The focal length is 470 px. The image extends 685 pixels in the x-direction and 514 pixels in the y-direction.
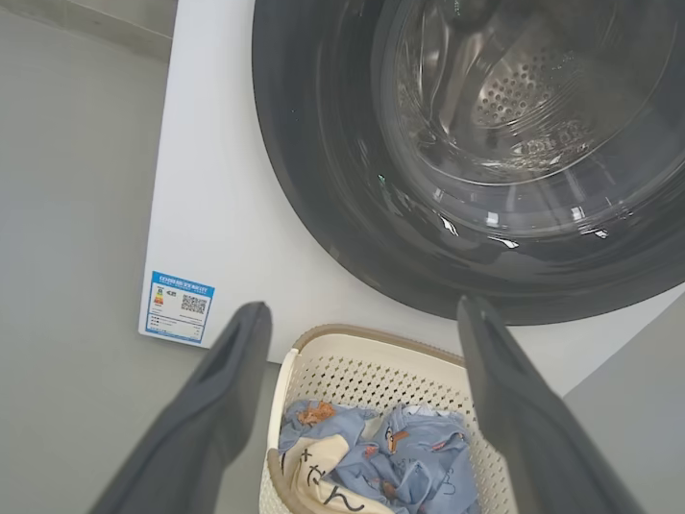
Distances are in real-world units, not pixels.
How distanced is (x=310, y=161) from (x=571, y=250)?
0.887 feet

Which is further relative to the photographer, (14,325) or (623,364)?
(623,364)

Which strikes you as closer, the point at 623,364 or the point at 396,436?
the point at 396,436

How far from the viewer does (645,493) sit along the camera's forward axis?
696 mm

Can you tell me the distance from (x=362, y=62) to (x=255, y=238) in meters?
0.206

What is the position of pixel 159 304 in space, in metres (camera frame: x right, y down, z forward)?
(-0.202, 0.052, 0.550)

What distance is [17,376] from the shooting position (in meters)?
0.531

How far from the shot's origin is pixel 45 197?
71.6 centimetres

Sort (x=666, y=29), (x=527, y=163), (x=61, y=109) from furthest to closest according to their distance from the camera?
(x=61, y=109)
(x=527, y=163)
(x=666, y=29)

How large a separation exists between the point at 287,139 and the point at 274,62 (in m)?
0.061

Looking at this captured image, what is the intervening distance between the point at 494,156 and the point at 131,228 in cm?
53.2

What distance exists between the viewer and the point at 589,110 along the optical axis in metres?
0.438

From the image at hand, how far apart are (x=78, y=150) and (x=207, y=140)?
0.513 metres

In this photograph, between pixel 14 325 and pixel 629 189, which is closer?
pixel 629 189

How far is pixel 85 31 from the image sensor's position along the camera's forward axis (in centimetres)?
102.4

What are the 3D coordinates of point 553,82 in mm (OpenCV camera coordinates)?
(196, -162, 426)

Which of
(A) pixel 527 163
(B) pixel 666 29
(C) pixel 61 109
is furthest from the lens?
(C) pixel 61 109

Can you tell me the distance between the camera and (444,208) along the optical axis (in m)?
0.462

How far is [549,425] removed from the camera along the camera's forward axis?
7.7 centimetres

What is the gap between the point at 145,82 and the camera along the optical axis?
3.344 ft

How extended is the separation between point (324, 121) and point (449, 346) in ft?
1.119

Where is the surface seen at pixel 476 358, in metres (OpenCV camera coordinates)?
(0.027, 0.021, 0.097)

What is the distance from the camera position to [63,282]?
0.627 m
